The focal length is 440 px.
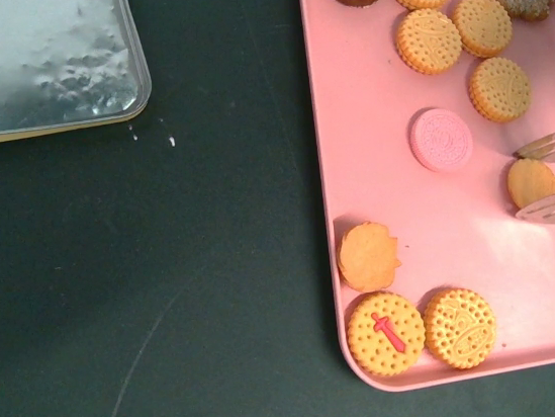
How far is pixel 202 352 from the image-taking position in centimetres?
24.2

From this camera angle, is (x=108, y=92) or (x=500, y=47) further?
(x=500, y=47)

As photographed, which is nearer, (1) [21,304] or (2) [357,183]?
(1) [21,304]

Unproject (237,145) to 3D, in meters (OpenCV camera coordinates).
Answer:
(-0.024, -0.038, 0.270)

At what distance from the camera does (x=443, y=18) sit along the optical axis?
11.97 inches

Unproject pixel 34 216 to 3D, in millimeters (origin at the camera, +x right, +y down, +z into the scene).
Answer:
(-128, 4, 241)

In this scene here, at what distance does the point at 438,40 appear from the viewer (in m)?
0.300

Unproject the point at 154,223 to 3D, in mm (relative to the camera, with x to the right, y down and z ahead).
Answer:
(-69, 8, 252)

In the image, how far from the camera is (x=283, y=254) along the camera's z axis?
0.261 meters

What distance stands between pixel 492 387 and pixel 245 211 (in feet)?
0.633

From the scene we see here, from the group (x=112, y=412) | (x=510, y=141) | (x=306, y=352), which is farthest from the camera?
(x=510, y=141)

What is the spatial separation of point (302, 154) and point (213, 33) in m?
0.094

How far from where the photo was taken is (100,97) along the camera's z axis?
25.7cm

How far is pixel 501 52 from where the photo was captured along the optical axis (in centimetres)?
32.2

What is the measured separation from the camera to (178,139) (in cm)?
26.4

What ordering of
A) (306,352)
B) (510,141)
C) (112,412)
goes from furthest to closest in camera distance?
(510,141), (306,352), (112,412)

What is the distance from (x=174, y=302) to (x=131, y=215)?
0.176 feet

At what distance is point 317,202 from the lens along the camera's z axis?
272mm

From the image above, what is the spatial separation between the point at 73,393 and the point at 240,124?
17.2cm

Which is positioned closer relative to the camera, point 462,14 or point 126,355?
point 126,355

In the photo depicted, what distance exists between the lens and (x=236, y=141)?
10.66 inches

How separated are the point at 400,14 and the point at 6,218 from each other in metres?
0.279
